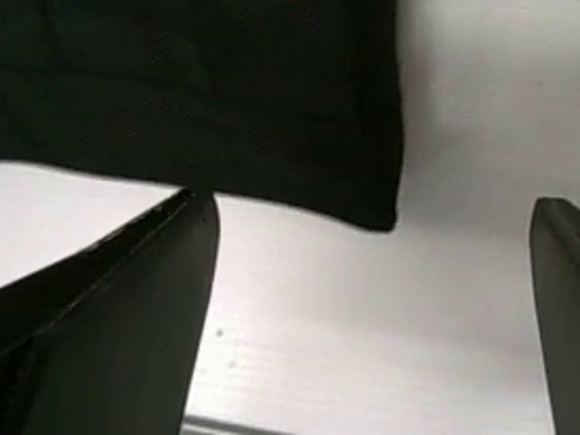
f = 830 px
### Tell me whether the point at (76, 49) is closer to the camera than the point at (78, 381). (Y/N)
N

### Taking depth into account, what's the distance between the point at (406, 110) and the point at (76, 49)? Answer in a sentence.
Going straight from the point at (406, 110) to the point at (76, 49) covers 3.1 inches.

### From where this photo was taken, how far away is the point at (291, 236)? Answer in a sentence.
The point at (291, 236) lies at roughly 8.7 inches from the camera.

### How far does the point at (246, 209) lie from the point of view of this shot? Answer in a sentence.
From the look of it, the point at (246, 209) is 8.7 inches from the camera.

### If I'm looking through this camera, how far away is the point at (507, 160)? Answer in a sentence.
From where the picture was taken, the point at (507, 160) is about 7.1 inches away.

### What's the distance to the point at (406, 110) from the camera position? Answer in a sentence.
From the look of it, the point at (406, 110) is 7.2 inches from the camera.

